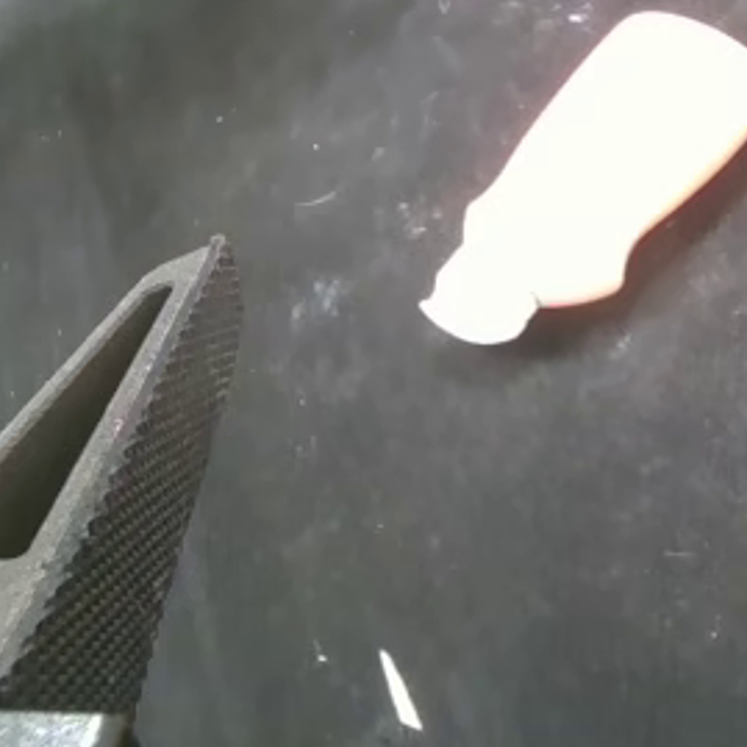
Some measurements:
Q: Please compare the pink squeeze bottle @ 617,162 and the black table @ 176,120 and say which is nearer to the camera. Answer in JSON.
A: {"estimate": "pink squeeze bottle"}
